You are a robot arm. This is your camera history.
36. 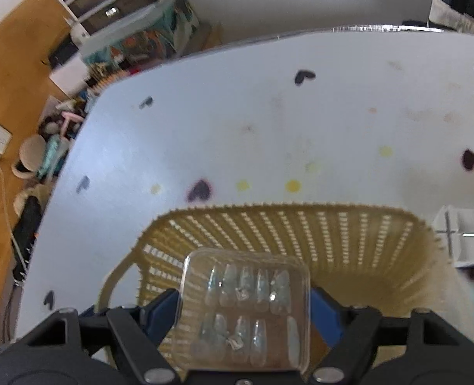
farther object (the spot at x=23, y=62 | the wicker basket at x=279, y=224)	spot at x=23, y=62
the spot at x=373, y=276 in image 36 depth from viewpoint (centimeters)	20
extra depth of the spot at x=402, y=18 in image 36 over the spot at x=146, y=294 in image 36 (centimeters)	62
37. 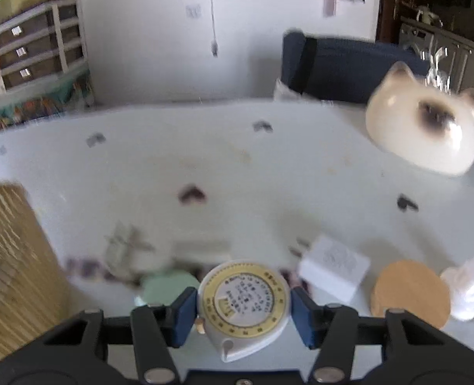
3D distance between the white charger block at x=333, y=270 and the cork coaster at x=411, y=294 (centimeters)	6
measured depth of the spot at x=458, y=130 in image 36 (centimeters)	23
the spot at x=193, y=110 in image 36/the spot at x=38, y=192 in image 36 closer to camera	spot at x=193, y=110 in image 36
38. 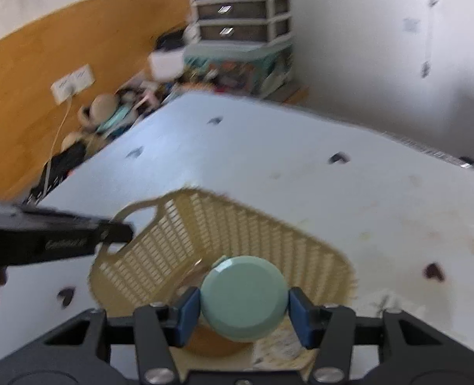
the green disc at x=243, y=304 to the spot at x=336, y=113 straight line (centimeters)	121
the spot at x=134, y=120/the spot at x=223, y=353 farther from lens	spot at x=134, y=120
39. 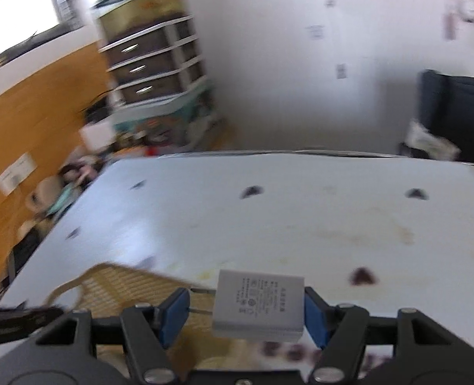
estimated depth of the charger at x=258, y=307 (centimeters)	12
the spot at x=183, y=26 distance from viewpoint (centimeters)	96
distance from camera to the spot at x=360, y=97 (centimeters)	99
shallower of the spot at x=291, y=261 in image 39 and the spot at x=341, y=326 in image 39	spot at x=341, y=326 in image 39
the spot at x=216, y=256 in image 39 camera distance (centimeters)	37
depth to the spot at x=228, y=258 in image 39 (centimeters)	36
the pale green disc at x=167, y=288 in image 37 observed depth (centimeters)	20
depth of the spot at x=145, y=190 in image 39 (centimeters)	55
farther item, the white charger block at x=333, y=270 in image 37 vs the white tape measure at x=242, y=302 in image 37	white charger block
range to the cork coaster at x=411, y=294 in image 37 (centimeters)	17
